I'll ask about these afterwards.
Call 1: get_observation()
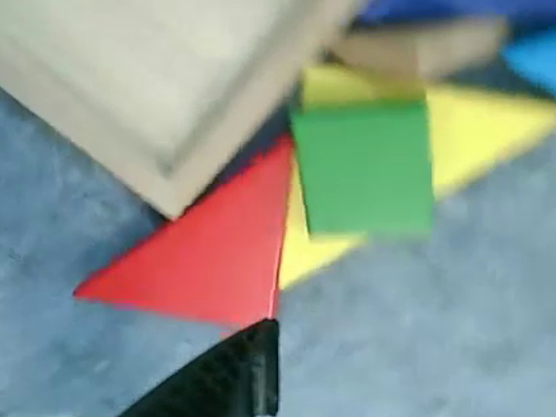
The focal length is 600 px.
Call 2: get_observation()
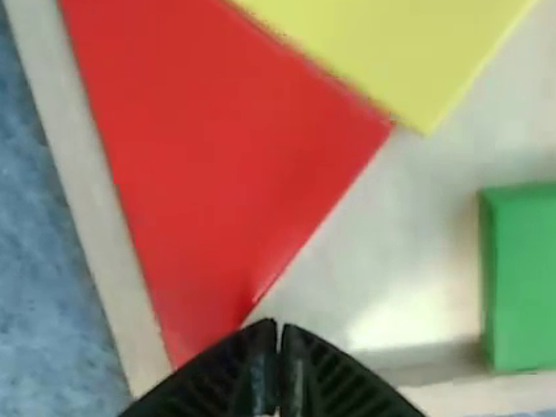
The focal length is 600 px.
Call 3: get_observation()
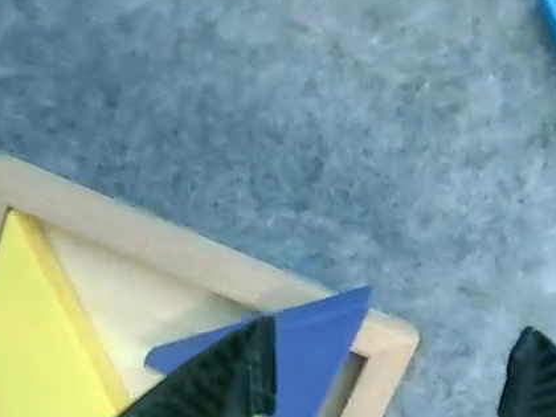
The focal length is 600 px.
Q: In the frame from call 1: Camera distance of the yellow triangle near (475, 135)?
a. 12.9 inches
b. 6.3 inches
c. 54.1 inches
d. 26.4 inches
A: b
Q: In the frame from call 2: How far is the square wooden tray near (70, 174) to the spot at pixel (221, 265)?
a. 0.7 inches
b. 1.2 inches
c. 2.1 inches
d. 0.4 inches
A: b
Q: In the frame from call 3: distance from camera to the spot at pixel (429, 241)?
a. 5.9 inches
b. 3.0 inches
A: a
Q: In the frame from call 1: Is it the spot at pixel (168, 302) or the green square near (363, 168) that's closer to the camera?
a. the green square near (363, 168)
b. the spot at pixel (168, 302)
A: a
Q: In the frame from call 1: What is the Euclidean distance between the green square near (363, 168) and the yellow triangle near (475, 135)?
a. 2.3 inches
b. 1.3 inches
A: b
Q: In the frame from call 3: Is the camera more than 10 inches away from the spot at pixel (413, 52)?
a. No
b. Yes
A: a
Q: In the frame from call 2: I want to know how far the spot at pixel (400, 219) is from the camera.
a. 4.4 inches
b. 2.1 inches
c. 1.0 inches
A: a
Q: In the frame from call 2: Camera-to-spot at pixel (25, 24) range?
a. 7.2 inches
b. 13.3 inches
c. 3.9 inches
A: c
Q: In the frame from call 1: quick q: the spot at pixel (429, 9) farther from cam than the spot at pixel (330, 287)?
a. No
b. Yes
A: a
